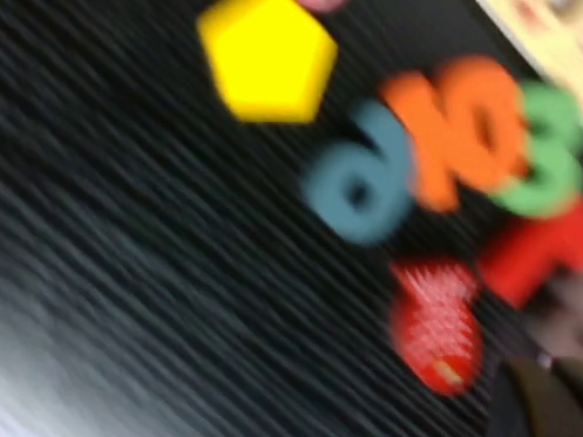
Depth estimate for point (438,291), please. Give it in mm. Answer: Estimated at 245 mm.
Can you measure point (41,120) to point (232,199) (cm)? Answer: Close to 6.1 cm.
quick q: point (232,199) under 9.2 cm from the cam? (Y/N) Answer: N
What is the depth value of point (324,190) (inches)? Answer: I'd say 8.8 in.
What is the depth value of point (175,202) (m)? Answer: 0.214 m or so.
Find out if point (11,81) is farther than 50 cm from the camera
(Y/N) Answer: N
